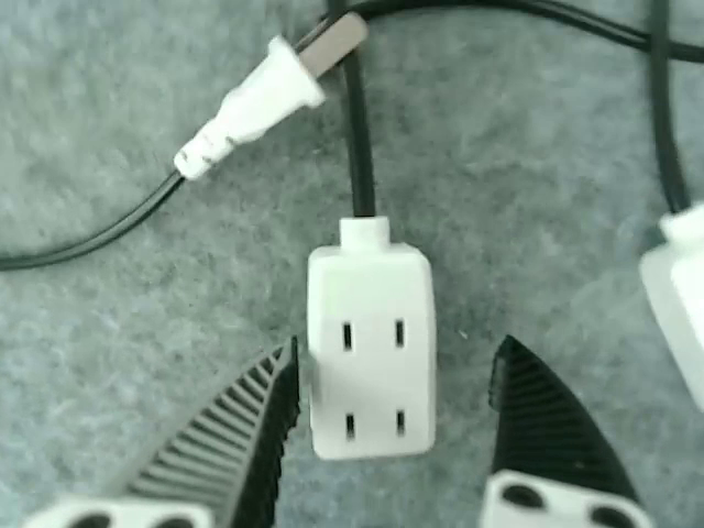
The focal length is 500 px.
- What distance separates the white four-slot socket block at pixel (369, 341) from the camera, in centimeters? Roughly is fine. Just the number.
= 12
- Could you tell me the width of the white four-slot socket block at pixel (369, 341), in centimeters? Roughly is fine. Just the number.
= 3
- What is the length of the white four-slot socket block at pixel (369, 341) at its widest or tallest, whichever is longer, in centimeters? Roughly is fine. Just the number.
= 6
